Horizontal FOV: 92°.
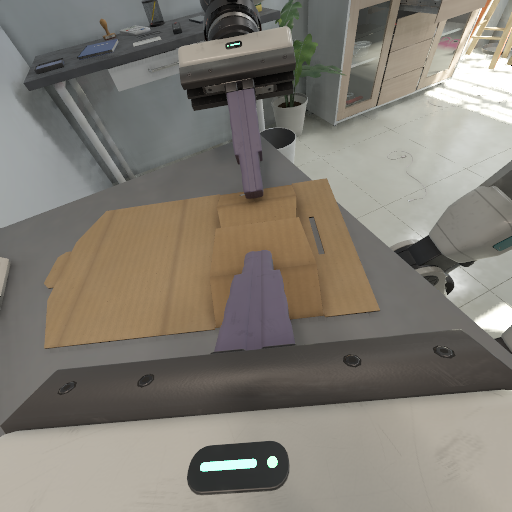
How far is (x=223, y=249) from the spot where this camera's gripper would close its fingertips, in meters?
0.04

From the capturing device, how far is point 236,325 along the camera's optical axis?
108mm

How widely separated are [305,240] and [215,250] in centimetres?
8.1

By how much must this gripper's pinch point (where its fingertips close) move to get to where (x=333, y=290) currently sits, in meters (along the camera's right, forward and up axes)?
(0.066, 0.013, -0.024)

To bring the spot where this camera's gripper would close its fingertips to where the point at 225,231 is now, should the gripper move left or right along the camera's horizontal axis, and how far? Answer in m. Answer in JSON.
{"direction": "left", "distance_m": 0.031}

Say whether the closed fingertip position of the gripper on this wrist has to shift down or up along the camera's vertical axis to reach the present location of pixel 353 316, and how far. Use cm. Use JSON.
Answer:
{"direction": "down", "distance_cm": 4.4}

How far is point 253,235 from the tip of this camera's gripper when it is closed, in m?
0.03

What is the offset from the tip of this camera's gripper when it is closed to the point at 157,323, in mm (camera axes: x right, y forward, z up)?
(-93, 16, -54)

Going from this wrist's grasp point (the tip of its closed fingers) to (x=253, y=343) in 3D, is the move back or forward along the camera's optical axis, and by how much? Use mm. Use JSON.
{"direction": "back", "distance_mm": 112}

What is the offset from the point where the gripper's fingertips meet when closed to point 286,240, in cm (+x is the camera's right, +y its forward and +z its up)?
(2.4, 1.0, 2.1)

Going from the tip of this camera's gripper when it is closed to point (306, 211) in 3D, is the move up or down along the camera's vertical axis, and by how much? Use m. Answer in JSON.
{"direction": "up", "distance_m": 0.058}

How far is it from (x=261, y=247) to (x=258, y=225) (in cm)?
2.2

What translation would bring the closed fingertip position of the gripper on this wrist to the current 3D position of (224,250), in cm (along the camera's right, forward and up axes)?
(-3.1, 1.3, 1.2)

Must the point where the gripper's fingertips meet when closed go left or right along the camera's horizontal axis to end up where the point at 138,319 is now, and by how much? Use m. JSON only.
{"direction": "left", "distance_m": 0.112}

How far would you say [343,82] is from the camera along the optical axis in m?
1.68

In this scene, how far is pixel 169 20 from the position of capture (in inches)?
54.47

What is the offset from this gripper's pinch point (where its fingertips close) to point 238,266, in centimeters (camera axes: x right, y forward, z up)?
(-1.8, 0.7, -0.2)

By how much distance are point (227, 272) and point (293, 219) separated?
0.250 ft

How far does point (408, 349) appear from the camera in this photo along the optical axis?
0.07m

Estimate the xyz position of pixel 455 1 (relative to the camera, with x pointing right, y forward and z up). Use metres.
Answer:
(1.096, 1.355, 1.398)
